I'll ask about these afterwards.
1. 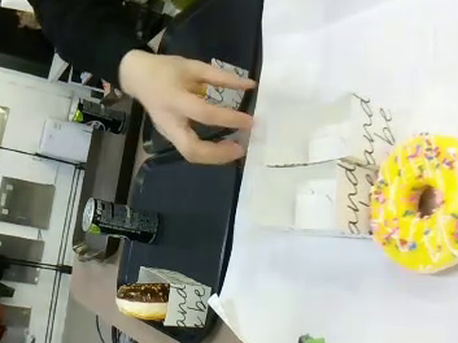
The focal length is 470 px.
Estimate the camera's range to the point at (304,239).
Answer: approximately 41.7 cm
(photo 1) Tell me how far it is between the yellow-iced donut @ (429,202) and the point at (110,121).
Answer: approximately 75.4 cm
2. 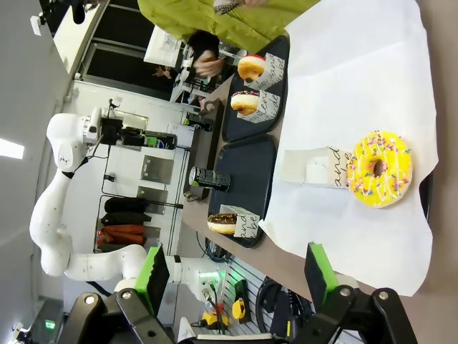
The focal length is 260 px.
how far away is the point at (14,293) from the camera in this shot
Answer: approximately 237.3 cm
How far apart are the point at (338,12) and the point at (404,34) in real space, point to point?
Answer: approximately 15.0 cm
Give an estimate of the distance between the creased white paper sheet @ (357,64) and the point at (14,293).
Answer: approximately 396.7 cm
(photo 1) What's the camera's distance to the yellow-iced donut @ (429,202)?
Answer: approximately 31.1 cm
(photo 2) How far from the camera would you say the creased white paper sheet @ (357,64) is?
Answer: approximately 33.5 cm
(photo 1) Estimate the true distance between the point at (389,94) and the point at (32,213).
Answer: approximately 396.0 cm
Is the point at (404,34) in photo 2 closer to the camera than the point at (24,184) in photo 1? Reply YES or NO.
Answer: YES
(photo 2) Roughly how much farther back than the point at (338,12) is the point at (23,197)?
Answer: approximately 223.7 cm
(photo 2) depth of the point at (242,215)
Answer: approximately 54.4 cm
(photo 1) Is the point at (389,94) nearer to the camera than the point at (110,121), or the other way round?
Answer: the point at (389,94)
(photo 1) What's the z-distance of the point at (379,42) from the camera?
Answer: approximately 38.6 cm
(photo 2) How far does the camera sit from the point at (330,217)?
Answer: approximately 35.7 cm
